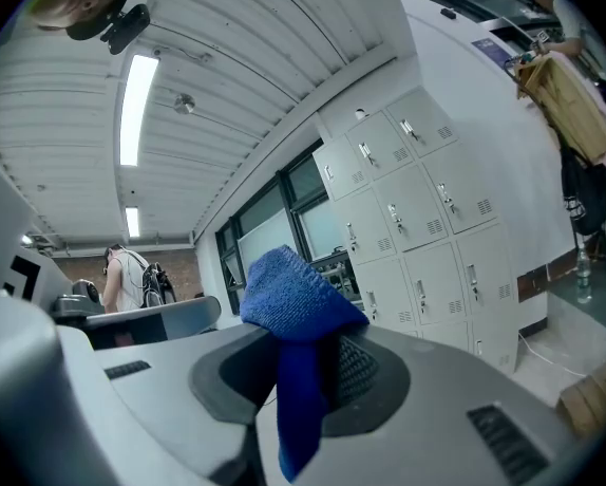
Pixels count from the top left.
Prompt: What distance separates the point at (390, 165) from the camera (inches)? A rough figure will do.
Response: Approx. 33 in

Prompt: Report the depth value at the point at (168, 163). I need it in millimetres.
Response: Approx. 1757 mm

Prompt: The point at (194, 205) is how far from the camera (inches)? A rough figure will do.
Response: Approx. 119 in

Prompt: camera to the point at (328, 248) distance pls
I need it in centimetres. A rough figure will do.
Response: Approx. 201 cm

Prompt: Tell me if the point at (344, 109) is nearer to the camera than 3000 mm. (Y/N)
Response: Y

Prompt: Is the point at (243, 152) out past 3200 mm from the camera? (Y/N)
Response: N

